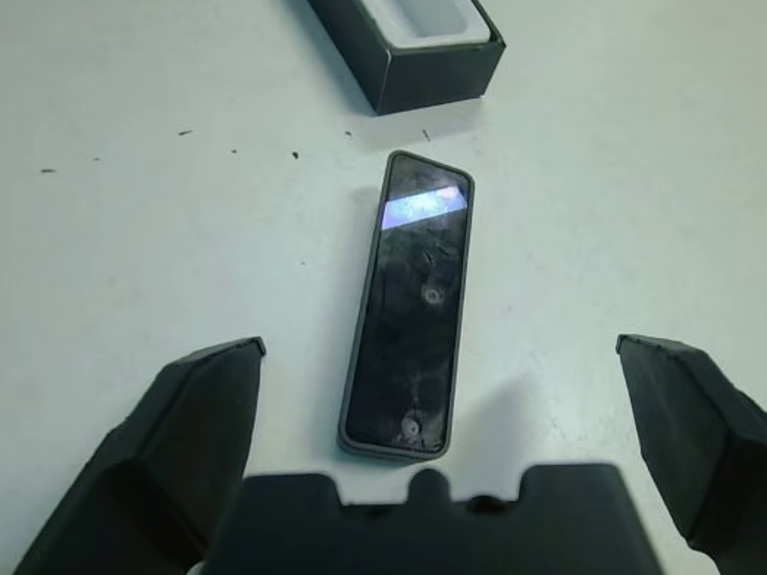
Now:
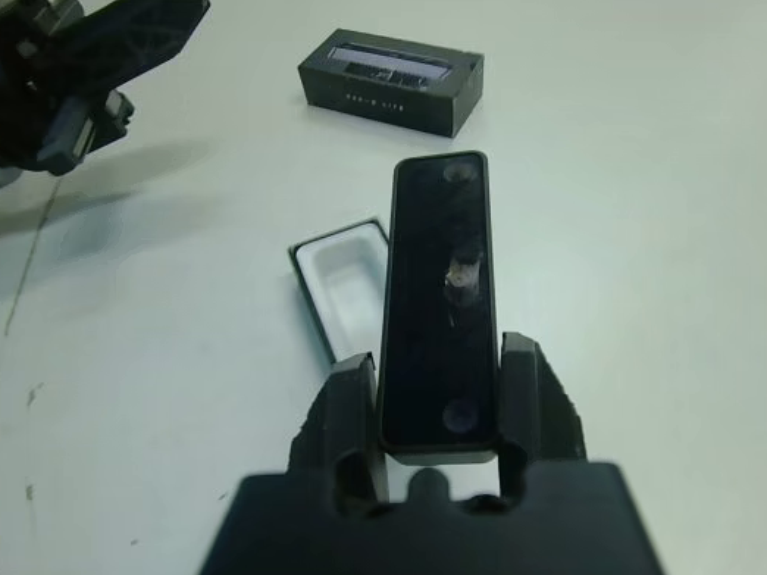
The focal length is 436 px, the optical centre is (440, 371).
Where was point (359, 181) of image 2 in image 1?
out of view
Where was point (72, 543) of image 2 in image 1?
out of view
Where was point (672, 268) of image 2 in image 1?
[656, 22]
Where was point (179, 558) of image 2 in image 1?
[126, 205]
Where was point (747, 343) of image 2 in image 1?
[715, 100]
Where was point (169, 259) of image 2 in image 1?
out of view
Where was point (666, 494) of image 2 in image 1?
[665, 206]
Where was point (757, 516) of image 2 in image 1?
[729, 232]
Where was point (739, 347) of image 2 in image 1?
[710, 102]
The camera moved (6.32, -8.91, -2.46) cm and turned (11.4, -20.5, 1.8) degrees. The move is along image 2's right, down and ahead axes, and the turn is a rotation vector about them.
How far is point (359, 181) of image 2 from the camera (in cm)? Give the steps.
Match in image 1: out of view, so can't triangulate
Estimated depth: about 26.5 cm
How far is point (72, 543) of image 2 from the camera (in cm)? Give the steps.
Match in image 1: out of view, so can't triangulate
Estimated depth: about 17.2 cm
